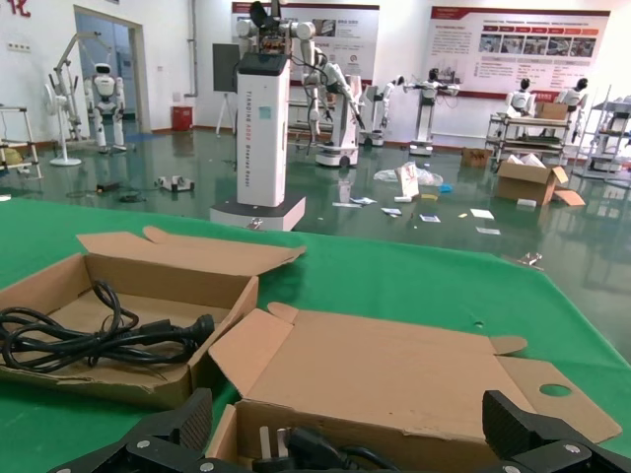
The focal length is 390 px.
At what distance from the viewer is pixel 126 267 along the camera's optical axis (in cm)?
51.4

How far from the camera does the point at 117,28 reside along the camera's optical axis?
6.002m

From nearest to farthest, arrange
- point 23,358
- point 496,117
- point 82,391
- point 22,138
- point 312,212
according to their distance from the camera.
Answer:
1. point 82,391
2. point 23,358
3. point 312,212
4. point 22,138
5. point 496,117

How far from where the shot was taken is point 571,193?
457.5 centimetres

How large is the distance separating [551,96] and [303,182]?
173.67 inches

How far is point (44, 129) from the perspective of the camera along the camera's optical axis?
5.037 metres

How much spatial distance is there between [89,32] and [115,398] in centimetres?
678.3

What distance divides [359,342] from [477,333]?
0.178 m

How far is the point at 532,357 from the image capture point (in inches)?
17.89

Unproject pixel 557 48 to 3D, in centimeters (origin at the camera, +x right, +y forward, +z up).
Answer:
(369.0, 587.3, 292.7)

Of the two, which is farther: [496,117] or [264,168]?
[496,117]

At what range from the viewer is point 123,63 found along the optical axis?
246.26 inches

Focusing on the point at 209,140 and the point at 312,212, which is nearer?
the point at 312,212

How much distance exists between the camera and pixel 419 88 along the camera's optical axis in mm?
6225

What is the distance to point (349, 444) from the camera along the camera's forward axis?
27.6 centimetres

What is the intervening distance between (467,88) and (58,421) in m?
7.082

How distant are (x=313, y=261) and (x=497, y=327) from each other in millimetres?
306

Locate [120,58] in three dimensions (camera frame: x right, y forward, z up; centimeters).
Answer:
(-317.3, 616.2, 290.8)

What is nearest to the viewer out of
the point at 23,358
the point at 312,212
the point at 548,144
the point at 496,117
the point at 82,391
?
the point at 82,391

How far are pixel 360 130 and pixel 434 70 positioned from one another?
4.962 ft

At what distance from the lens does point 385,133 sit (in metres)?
6.730

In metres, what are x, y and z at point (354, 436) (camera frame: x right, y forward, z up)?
(0.027, 0.280, -0.144)

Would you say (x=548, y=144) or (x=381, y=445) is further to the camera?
(x=548, y=144)
